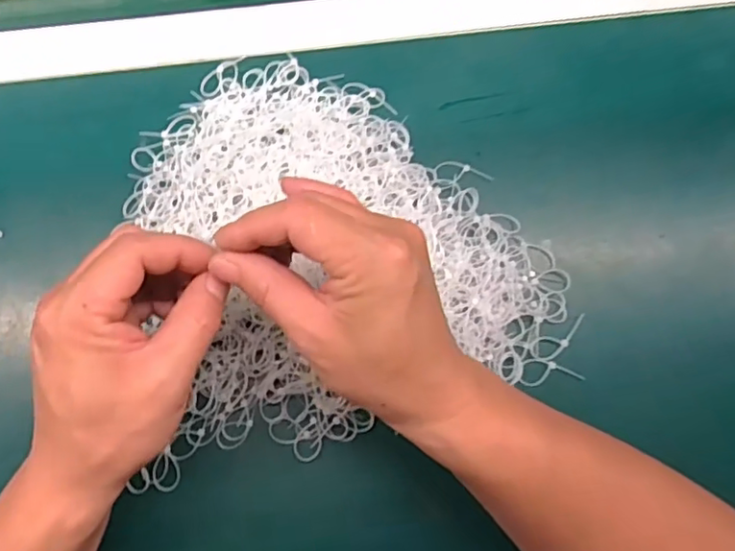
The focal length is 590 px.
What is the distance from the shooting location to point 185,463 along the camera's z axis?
0.350 m

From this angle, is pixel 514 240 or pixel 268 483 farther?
pixel 514 240

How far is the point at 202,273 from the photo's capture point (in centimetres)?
28.0

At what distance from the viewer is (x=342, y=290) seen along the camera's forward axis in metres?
0.253

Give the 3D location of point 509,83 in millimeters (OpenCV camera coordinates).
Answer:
(96, -134, 415)

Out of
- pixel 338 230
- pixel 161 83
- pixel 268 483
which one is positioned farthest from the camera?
pixel 161 83

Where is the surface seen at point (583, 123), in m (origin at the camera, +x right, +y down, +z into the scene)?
(0.144, -0.105, 0.417)

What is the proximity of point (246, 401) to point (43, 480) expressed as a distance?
13.0 centimetres

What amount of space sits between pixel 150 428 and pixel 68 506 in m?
0.047

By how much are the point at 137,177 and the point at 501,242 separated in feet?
0.796

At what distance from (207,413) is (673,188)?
13.30 inches

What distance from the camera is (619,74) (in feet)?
1.400

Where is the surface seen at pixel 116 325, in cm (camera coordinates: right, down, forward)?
(-11.0, 2.2, 24.9)

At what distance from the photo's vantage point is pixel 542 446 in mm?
289

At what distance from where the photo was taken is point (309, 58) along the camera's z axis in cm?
40.3

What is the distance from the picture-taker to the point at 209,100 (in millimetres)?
384

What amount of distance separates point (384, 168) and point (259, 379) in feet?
0.503

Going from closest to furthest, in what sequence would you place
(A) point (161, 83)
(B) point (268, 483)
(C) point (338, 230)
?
(C) point (338, 230) → (B) point (268, 483) → (A) point (161, 83)

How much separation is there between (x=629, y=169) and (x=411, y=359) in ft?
0.840

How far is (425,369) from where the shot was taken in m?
0.260

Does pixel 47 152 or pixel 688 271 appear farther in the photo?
pixel 688 271

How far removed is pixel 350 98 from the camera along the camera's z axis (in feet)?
1.315

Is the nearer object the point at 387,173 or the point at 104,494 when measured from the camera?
the point at 104,494
